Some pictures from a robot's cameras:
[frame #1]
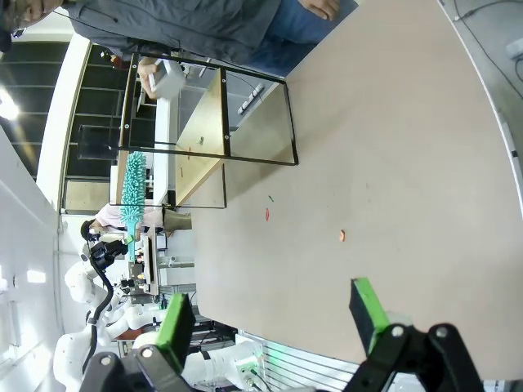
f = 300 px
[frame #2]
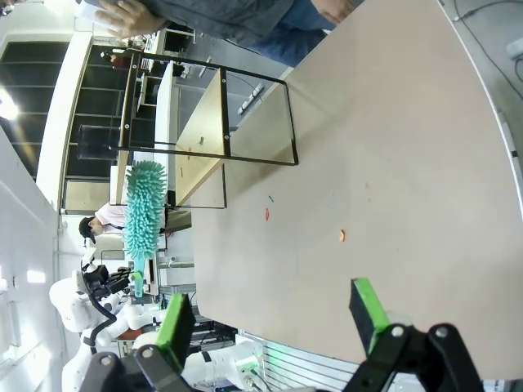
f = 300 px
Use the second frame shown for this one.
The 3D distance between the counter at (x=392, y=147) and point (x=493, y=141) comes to 0.15 meters.
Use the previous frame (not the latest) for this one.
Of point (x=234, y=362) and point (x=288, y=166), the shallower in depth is point (x=288, y=166).
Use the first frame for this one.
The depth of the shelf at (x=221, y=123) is 0.52 meters.
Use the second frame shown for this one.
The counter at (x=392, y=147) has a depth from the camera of 0.39 meters.
